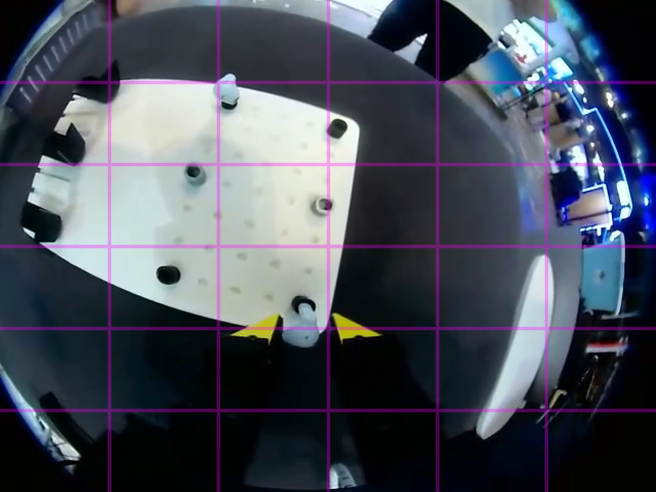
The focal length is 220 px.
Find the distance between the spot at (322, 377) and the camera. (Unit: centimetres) ~13.1 cm
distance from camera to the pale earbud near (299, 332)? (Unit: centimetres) ~9.2 cm
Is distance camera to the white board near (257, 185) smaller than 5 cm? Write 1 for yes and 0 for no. 0
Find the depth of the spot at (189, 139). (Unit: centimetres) ~11.4 cm
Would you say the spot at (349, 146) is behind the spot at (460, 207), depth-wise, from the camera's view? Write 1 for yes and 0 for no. 0
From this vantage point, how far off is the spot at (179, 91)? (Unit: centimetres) ~11.3 cm
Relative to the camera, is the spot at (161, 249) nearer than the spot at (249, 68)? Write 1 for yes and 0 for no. 1
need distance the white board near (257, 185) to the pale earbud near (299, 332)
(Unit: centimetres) ~8.7 cm
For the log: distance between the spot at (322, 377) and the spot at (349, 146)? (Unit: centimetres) ~16.7 cm
